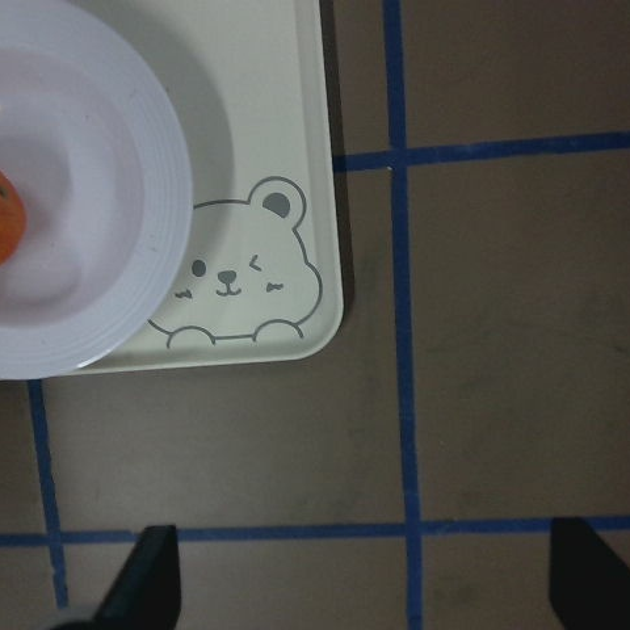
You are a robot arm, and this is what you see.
Prompt: sideways move needed to align with the plate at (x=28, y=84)?
Response: Left: 7.1 inches

Prompt: How far to go forward till I'm level with the plate?
Response: 8.5 inches

